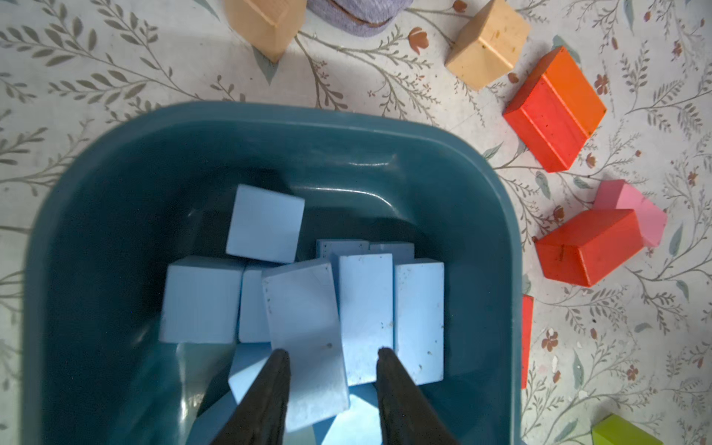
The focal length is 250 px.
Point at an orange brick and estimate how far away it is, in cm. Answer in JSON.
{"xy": [554, 112], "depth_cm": 16.6}
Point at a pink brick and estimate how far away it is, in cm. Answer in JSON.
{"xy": [616, 195], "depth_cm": 18.5}
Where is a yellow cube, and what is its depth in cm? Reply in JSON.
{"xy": [488, 47], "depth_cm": 13.9}
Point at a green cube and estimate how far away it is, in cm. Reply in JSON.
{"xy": [614, 431], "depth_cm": 19.6}
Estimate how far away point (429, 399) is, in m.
0.137
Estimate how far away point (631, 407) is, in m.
0.208
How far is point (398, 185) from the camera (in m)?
0.143
